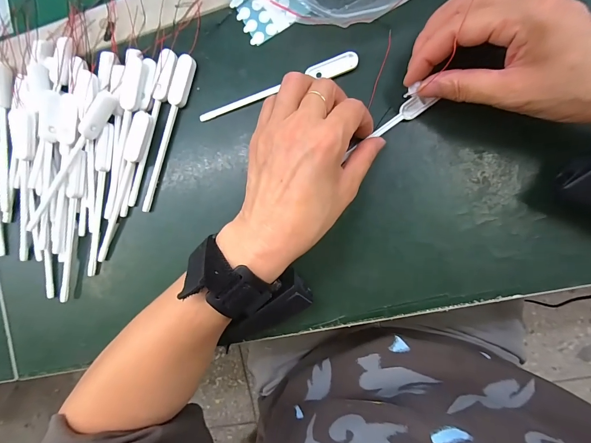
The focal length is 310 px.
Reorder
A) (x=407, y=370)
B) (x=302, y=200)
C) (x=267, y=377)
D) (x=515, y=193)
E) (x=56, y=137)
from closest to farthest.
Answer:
1. (x=302, y=200)
2. (x=515, y=193)
3. (x=56, y=137)
4. (x=407, y=370)
5. (x=267, y=377)

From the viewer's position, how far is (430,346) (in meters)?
0.323

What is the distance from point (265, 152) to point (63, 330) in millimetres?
282

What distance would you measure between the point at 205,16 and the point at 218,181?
0.150 m

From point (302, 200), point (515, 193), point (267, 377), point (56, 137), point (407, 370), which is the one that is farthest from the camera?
point (267, 377)

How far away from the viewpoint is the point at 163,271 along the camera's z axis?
0.294 m

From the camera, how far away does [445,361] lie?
1.015 feet

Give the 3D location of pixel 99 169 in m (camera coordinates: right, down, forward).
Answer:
(-0.184, -0.049, 0.289)

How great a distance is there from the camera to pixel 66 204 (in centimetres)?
28.8

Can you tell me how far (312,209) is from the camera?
0.202 m

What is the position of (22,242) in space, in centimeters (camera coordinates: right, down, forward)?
(-27.1, 2.1, 30.6)

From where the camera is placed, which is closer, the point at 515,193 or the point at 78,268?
the point at 515,193

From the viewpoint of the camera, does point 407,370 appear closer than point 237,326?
No

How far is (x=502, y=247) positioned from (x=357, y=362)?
200 mm

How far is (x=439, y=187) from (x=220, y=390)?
1.060 metres

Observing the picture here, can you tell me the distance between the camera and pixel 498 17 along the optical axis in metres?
0.183

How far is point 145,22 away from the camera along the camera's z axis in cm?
28.9

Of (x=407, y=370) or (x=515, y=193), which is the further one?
(x=407, y=370)

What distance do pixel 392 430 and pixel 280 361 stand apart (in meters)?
0.223

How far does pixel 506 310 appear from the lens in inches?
16.08

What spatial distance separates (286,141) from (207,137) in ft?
0.375

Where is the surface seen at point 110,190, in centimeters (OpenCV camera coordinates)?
(-17.4, -2.9, 28.9)

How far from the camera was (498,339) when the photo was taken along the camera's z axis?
1.342 ft
